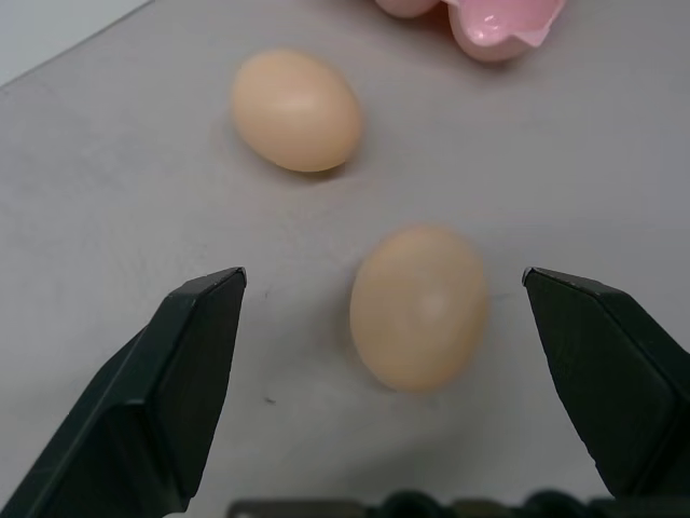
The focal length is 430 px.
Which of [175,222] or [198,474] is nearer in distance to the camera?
[198,474]

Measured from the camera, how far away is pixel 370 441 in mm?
123

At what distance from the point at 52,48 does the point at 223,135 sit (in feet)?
0.29

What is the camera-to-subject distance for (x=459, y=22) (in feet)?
0.57

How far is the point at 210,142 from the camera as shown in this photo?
0.533 ft

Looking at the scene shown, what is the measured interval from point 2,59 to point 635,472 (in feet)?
0.81

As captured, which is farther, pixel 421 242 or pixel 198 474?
pixel 421 242

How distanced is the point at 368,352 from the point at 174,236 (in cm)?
7.9

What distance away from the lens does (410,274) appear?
110 millimetres

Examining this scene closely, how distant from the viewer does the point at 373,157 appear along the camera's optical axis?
165 millimetres

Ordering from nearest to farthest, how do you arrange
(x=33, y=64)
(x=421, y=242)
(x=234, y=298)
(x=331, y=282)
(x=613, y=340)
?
(x=613, y=340), (x=234, y=298), (x=421, y=242), (x=331, y=282), (x=33, y=64)

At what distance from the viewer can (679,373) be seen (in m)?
0.06

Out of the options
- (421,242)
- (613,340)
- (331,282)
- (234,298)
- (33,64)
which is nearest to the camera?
(613,340)

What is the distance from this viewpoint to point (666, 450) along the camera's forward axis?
0.06 m

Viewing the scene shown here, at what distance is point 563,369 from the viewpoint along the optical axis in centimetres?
8.6

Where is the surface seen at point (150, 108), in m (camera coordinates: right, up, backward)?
(-0.078, 0.061, -0.168)

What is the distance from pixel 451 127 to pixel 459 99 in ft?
0.06

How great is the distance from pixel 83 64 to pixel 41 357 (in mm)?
124

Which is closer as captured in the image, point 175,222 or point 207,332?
point 207,332

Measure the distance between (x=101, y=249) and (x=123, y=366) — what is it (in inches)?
3.75

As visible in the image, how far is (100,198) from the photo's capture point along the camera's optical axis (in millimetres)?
150

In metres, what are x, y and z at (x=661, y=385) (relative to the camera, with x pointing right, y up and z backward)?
(0.046, -0.018, -0.061)

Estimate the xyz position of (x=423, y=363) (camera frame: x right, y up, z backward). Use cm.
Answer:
(2.0, -2.6, -10.9)
